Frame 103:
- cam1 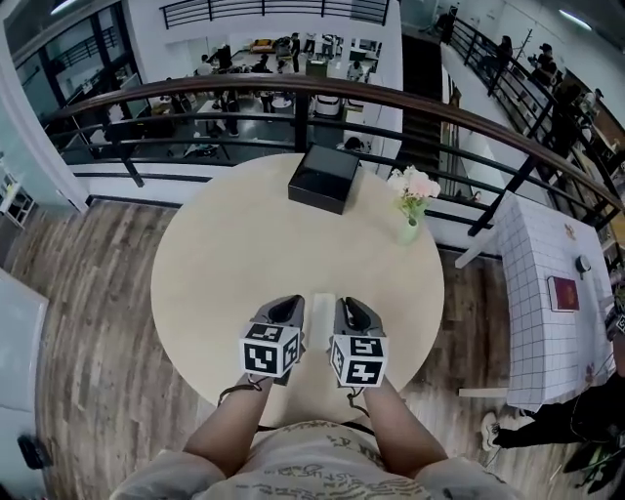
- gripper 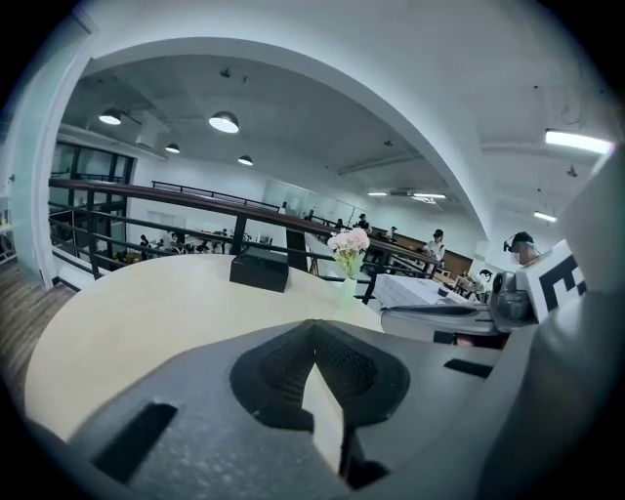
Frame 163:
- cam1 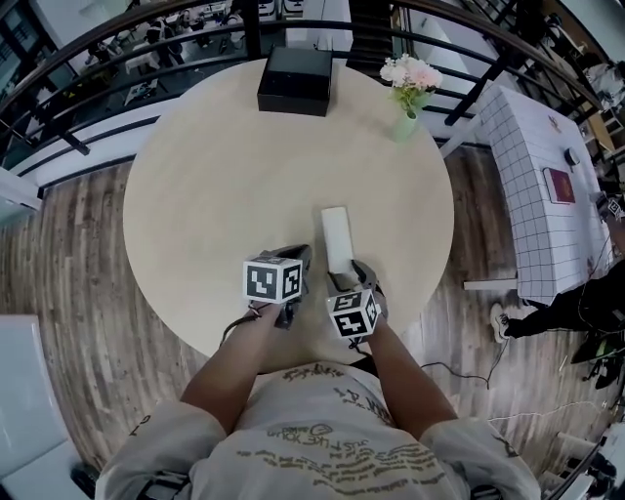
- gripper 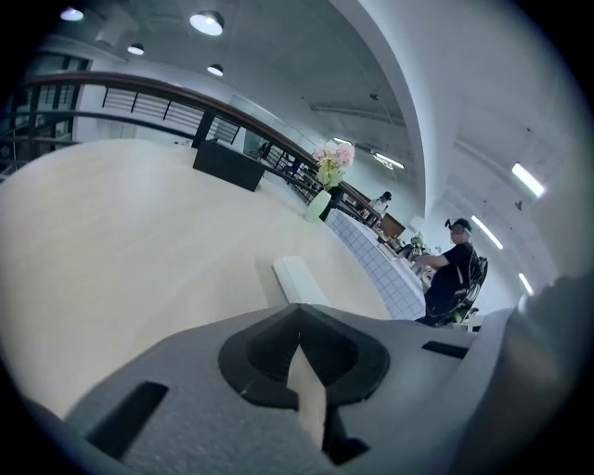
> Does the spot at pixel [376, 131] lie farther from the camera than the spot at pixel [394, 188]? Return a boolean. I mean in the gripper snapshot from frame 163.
False
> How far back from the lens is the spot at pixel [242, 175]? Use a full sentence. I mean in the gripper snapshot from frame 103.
The spot at pixel [242, 175] is at a depth of 4.48 m.
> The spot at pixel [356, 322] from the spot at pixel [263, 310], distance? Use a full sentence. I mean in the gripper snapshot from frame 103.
distance from the spot at pixel [356, 322] to the spot at pixel [263, 310] is roughly 0.30 m
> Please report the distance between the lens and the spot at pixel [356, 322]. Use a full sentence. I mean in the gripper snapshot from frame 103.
The distance from the camera to the spot at pixel [356, 322] is 0.45 m.
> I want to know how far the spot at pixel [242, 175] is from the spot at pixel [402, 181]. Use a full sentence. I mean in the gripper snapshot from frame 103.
Between the spot at pixel [242, 175] and the spot at pixel [402, 181], the distance is 5.35 m.
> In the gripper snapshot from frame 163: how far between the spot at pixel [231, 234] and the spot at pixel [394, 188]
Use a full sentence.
A string stretched from the spot at pixel [231, 234] to the spot at pixel [394, 188] would measure 5.59 m.
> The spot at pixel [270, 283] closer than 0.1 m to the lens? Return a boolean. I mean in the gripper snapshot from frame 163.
False
